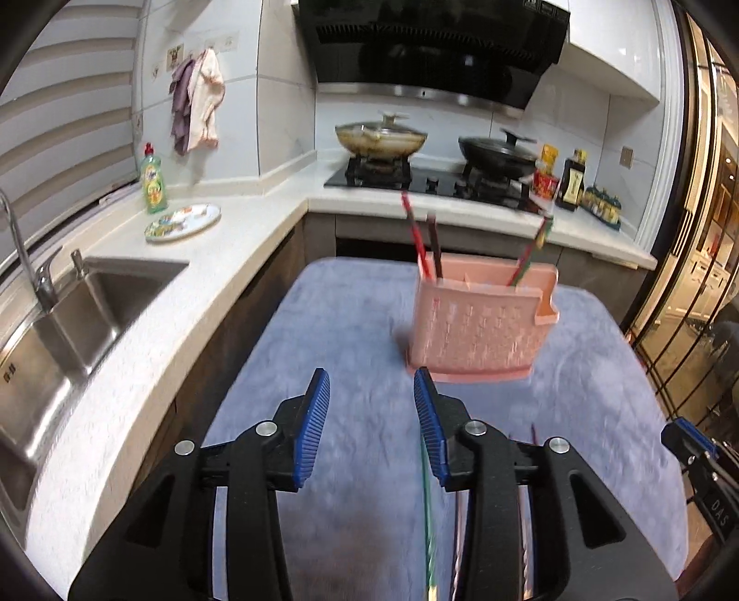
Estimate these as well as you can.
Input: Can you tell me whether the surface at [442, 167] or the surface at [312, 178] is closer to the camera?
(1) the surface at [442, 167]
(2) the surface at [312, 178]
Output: 2
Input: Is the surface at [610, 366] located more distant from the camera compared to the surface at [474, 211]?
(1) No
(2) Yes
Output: 1
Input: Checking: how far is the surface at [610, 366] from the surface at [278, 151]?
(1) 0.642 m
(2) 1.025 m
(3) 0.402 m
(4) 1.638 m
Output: 2
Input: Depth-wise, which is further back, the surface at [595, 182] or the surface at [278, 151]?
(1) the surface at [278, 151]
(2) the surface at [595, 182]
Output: 2
